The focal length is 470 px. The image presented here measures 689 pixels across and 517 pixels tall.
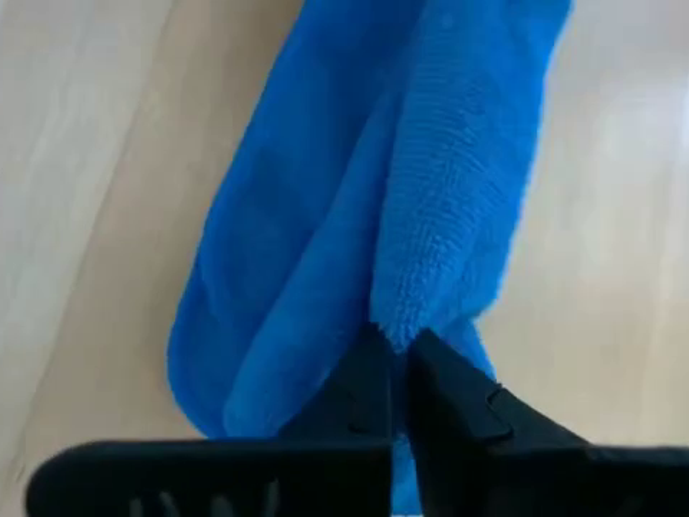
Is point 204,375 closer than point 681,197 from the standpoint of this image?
Yes

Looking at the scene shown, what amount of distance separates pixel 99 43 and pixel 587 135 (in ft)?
0.481

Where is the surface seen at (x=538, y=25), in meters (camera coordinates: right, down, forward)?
(0.048, -0.058, 0.114)

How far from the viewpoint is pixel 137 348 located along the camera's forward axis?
4.17 inches

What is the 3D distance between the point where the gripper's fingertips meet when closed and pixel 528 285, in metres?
0.059

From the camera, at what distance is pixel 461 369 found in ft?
0.251

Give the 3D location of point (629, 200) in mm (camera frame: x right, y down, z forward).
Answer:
(100, -20, 161)

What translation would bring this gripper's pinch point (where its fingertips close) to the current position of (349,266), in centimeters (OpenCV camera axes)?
(-1.1, -1.9, -0.6)

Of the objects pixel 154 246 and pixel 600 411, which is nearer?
pixel 154 246

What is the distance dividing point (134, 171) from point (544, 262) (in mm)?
121

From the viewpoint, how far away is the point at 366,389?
0.070 meters

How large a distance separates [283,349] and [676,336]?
15.1 cm

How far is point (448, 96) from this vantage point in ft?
0.358

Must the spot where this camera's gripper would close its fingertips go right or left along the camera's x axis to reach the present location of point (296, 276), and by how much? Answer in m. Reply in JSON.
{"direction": "left", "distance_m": 0.023}

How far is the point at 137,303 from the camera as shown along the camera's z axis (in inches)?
4.18

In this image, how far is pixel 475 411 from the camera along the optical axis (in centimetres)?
6.3

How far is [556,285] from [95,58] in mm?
142

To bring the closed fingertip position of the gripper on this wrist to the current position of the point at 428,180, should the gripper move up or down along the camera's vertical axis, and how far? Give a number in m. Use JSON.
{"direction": "up", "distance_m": 0.038}

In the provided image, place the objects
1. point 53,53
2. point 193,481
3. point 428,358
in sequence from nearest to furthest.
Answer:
point 193,481 < point 428,358 < point 53,53

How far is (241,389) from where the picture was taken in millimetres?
98

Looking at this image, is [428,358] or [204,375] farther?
[204,375]

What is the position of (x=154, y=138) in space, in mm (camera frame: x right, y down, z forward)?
(-44, -28, 109)

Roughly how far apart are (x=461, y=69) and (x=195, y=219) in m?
0.072

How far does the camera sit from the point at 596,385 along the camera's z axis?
152 millimetres

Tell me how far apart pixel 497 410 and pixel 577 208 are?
112mm

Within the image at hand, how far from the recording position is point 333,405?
0.212 feet

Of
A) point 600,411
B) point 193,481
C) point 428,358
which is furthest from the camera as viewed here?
point 600,411
